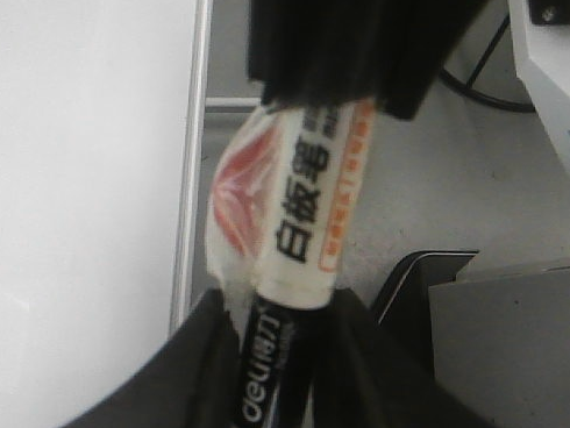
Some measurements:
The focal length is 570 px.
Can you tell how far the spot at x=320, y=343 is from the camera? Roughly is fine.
The spot at x=320, y=343 has a depth from the camera of 5 in.
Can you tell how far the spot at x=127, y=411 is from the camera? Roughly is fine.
The spot at x=127, y=411 has a depth from the camera of 3 in.
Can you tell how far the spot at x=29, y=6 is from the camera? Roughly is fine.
The spot at x=29, y=6 has a depth from the camera of 13 in.
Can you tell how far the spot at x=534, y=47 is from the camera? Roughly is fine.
The spot at x=534, y=47 has a depth from the camera of 15 in.
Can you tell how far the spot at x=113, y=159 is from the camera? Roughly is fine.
The spot at x=113, y=159 has a depth from the camera of 15 in.
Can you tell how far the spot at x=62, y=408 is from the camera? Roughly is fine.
The spot at x=62, y=408 has a depth from the camera of 13 in.
